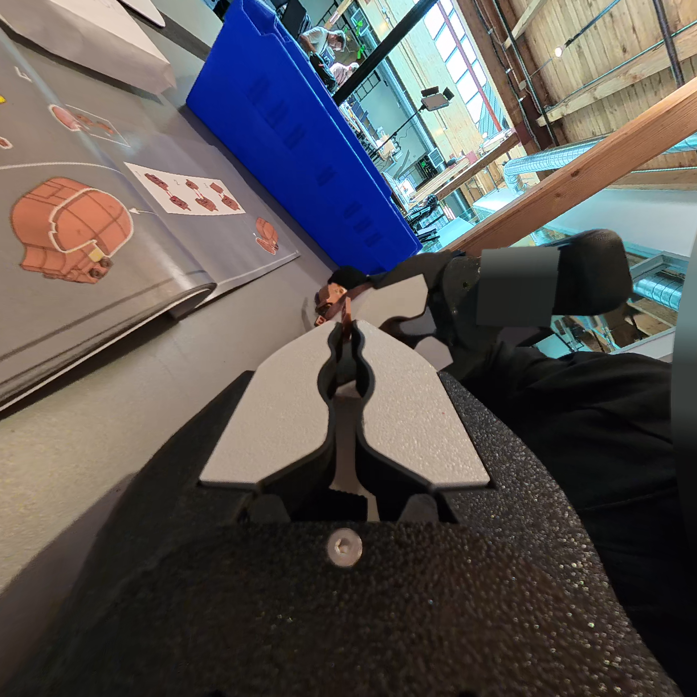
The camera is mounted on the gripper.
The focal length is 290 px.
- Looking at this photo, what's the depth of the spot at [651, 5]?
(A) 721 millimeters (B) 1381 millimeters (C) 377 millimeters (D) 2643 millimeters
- D
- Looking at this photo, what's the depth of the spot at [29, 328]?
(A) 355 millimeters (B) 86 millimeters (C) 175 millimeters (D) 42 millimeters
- B
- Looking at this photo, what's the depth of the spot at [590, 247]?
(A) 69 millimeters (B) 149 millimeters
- B
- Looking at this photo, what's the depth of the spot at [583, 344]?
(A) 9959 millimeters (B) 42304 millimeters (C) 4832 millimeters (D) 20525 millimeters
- C
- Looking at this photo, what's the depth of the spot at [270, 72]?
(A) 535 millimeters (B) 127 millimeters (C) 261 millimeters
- C
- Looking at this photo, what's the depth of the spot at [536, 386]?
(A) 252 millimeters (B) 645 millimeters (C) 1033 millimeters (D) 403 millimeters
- D
